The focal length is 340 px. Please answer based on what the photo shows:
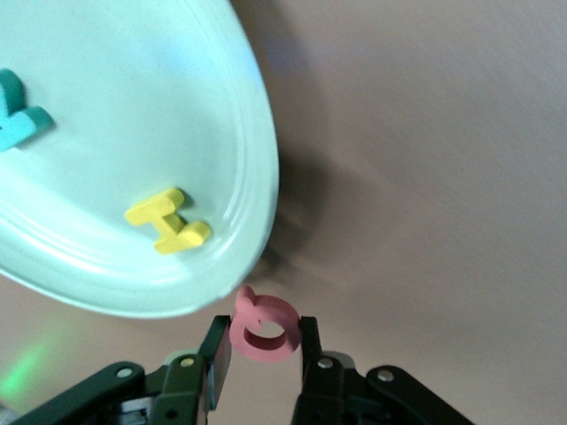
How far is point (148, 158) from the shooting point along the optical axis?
15.0 centimetres

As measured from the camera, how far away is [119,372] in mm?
108

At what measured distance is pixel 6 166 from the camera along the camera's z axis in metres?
0.166

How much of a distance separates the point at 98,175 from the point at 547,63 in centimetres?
18.0

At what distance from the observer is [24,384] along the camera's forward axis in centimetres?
36.2

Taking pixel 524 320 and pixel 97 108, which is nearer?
pixel 97 108

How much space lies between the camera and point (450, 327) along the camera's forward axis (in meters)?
0.179

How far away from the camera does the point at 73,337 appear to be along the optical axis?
0.277 metres

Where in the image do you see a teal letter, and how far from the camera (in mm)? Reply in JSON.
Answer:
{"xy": [18, 123], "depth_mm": 146}

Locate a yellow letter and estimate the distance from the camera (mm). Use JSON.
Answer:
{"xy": [169, 221], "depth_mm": 162}

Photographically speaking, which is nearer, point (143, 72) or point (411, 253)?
point (143, 72)

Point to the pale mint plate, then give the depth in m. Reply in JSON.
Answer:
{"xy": [262, 177], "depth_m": 0.143}

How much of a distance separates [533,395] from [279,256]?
0.173m

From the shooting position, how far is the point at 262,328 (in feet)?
0.611

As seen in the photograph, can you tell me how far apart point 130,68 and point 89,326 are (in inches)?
8.37

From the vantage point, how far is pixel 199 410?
9.0cm

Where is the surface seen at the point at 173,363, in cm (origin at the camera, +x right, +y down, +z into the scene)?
(-3.9, 5.0, 11.7)

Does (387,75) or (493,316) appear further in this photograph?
(493,316)

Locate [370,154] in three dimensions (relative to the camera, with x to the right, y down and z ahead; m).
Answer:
(0.032, -0.024, 0.131)

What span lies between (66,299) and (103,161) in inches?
3.38

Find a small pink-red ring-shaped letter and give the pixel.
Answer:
(264,324)
